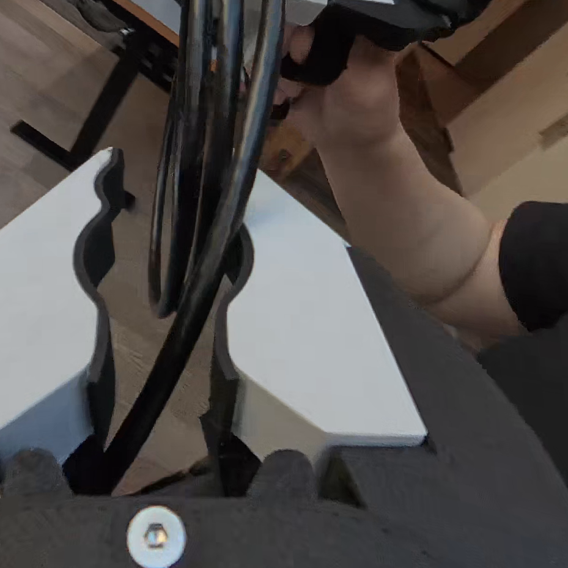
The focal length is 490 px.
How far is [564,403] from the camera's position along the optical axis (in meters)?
0.33

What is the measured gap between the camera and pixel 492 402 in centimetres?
7.9

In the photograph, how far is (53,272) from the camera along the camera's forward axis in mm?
82

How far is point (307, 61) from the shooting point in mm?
223

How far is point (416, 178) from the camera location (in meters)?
0.38

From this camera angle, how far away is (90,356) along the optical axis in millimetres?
72

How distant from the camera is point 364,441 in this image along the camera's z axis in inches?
2.81

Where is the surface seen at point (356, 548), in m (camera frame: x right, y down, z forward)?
(0.006, 0.025, 0.058)

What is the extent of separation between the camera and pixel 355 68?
0.25m

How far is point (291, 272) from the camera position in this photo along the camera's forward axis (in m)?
0.09

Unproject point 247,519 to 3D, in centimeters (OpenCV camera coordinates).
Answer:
(-0.5, 2.4, 5.7)
